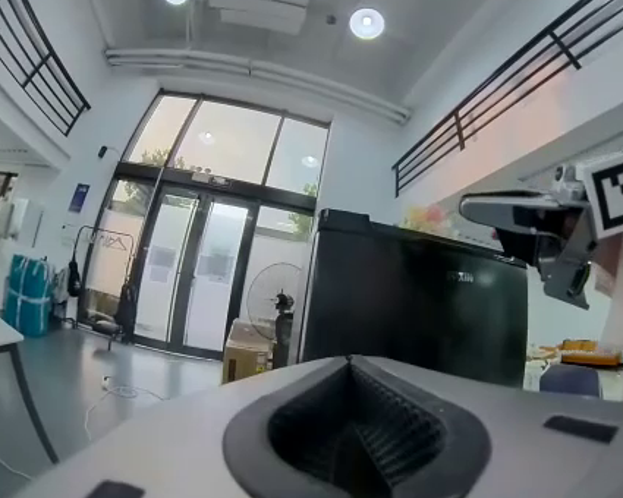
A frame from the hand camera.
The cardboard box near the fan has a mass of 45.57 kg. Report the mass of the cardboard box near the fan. The cardboard box has a mass of 45.57 kg.
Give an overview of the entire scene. The room is tall and white-walled, with black railings along upper levels on both sides and round lights on the ceiling. Tall glass doors and windows let in daylight at the back, with a clothes rack, a fan and a cardboard box nearby. A glossy black appliance stands to the right of the doors, and gripper hardware is visible in the foreground and at the right edge.
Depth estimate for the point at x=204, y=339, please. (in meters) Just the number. 3.09
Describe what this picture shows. A tilted wide-angle view of a bright, high-ceilinged room with glass double doors, a standing fan, a large black appliance and robotic gripper parts close to the camera.
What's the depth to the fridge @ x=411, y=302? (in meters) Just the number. 0.29
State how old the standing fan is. Can't tell from the photo.
